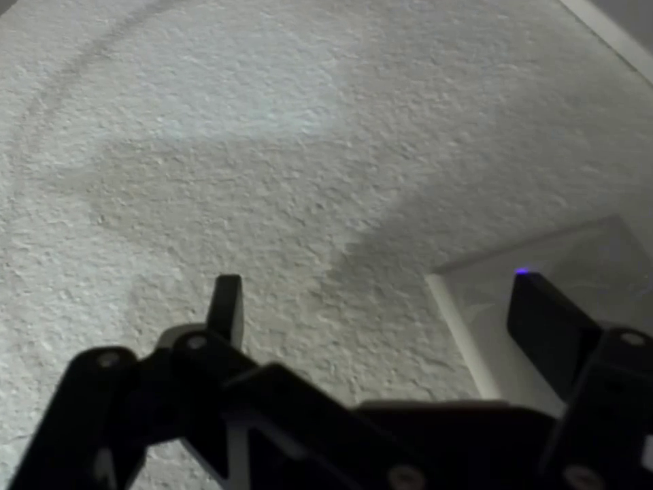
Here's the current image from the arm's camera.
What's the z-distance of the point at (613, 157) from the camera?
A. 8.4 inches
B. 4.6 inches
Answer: A
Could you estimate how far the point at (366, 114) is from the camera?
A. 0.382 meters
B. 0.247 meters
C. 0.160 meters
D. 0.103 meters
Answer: B
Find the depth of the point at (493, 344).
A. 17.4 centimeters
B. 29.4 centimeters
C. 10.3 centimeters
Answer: A
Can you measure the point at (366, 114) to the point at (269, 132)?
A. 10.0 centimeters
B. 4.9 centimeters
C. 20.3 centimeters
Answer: B
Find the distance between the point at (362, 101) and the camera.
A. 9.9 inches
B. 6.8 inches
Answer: A
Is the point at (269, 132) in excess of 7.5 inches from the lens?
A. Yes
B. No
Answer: A
